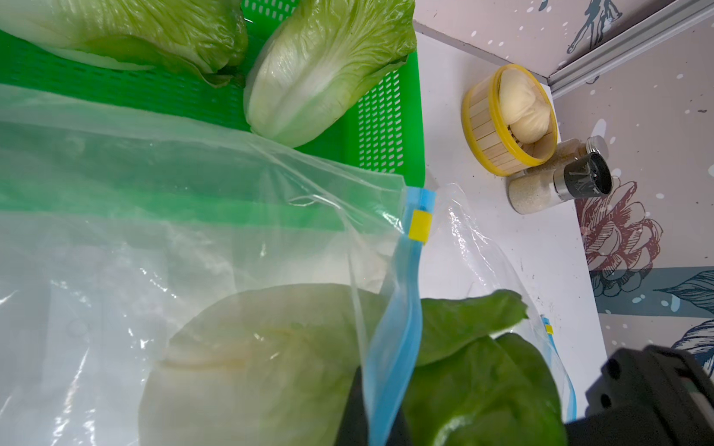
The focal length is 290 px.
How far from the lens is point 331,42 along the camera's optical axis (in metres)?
0.237

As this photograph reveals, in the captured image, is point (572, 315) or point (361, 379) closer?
point (361, 379)

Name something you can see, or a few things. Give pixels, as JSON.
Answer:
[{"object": "yellow slider", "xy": [419, 226]}, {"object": "zipper bag", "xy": [134, 249]}]

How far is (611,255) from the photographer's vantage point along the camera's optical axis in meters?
0.611

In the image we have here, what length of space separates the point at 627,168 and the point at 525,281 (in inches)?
14.22

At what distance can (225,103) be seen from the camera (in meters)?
0.299

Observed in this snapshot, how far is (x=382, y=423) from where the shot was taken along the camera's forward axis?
0.232ft

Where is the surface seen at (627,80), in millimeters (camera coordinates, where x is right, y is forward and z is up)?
(567, 573, 280)

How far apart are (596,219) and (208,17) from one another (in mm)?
785

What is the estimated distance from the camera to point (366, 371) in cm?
8.8

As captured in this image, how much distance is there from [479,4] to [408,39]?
0.351m

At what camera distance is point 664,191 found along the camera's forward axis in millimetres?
532

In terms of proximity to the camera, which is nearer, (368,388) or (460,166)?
(368,388)

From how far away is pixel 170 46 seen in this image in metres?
0.216

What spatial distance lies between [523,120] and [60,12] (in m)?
0.546

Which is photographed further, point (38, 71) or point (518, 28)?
point (518, 28)

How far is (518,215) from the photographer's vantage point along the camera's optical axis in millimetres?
501

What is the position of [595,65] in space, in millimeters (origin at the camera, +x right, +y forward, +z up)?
(533, 614, 330)
